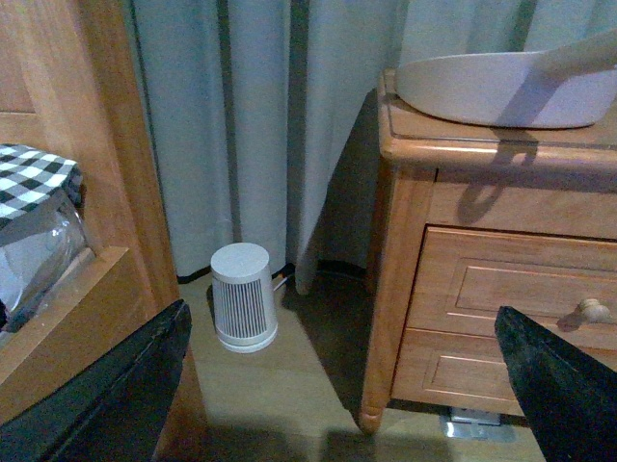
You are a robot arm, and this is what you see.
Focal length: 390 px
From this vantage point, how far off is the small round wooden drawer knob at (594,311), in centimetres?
Approx. 40.4 centimetres
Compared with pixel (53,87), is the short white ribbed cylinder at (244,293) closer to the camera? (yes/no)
No
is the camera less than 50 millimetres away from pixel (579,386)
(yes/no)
No
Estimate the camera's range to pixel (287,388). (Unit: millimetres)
Approx. 706 millimetres
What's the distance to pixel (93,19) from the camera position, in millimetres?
Approx. 293 millimetres
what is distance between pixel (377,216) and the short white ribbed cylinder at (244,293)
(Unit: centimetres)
Approx. 31.2 centimetres
